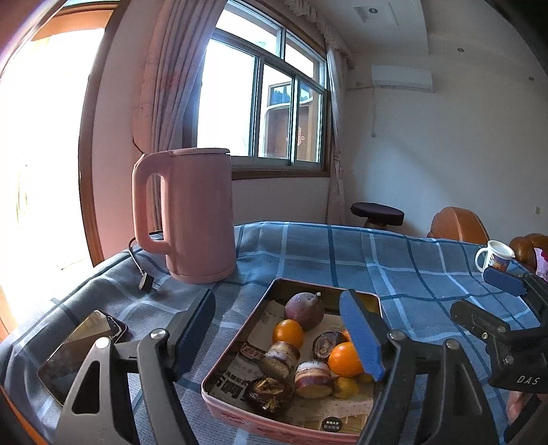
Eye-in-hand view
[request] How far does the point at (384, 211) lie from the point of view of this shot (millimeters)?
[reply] 2055 mm
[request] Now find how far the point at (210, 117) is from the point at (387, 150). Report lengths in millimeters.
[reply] 2093 mm
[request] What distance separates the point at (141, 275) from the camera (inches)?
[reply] 11.9 in
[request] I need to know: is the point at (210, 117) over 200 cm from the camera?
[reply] No
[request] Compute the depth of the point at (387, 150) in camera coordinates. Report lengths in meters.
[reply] 2.181 m
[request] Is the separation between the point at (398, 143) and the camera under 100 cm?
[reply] No
